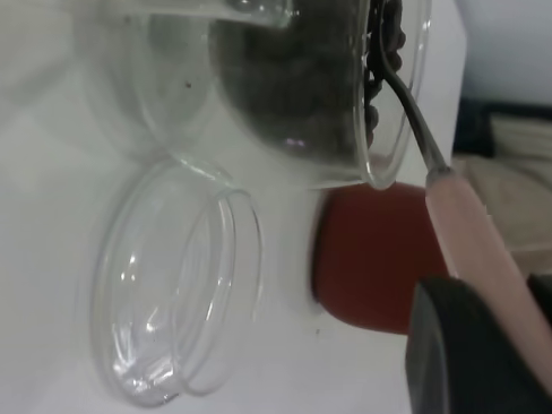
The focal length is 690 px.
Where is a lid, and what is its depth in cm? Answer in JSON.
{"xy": [178, 268], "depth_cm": 26.9}
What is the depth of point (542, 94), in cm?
106.0
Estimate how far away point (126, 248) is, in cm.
23.6
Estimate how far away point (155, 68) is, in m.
0.236
